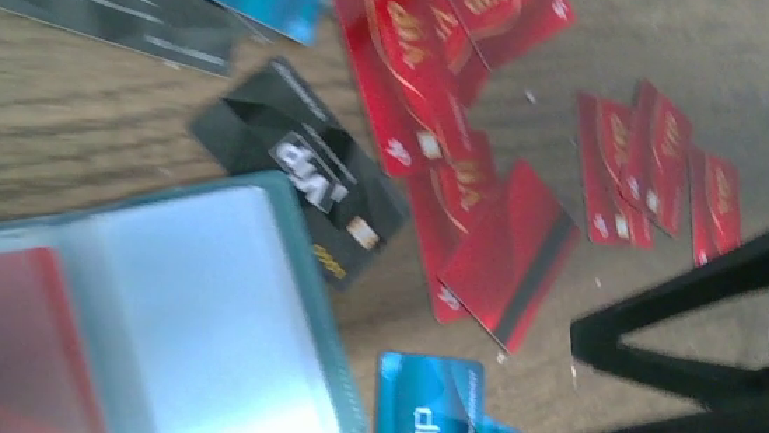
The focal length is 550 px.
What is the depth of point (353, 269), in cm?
22.2
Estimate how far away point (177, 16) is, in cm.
20.0
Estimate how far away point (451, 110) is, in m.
0.26
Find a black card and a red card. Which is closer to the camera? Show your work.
Black card: at (271, 124), depth ~ 21.3 cm
Red card: at (614, 222), depth ~ 30.4 cm
Comparison: 21.3 < 30.4
Closer: black card
